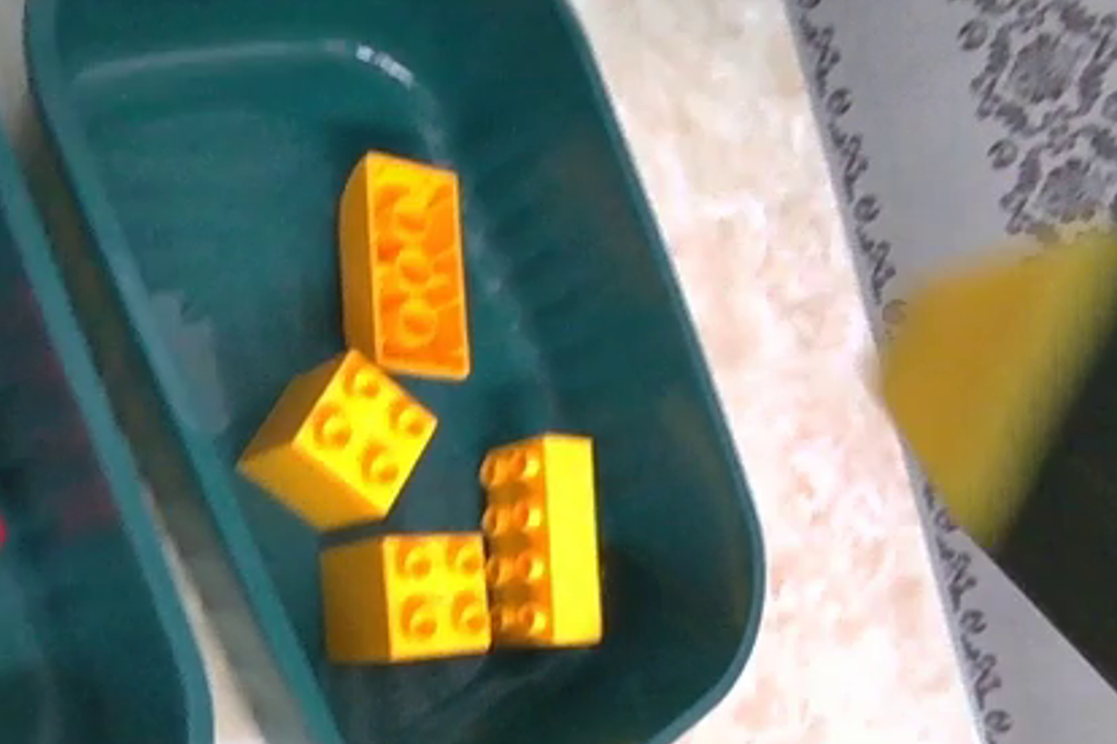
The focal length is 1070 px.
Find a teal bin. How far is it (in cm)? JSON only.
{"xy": [233, 39], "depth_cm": 30.2}
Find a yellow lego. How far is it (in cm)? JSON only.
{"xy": [335, 451], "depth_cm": 27.2}
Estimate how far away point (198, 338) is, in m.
0.294
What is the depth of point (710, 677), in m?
0.319
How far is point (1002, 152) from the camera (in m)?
0.522
